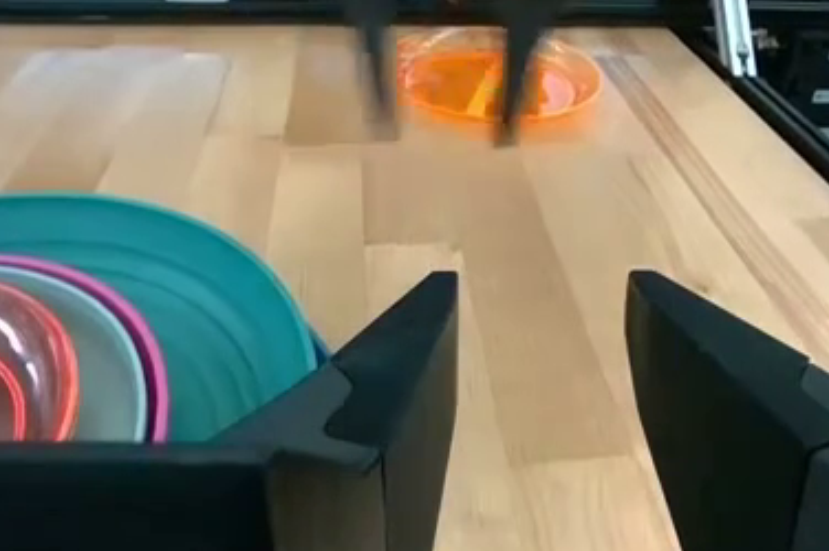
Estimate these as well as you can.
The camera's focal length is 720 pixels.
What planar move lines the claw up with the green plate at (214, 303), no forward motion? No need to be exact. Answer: The sideways and vertical offset from the gripper's axis to the green plate at (214, 303) is 11 cm left and 9 cm down.
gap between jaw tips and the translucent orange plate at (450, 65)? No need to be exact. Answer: From the end effector fingertips to the translucent orange plate at (450, 65) it is 45 cm.
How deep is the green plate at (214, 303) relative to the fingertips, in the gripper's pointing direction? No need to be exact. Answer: Along where the gripper points, the separation between its tips and the green plate at (214, 303) is 15 cm.
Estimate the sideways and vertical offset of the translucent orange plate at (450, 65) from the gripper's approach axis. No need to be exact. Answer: Aligning the claw with the translucent orange plate at (450, 65) in the gripper's own frame takes 3 cm left and 5 cm down.
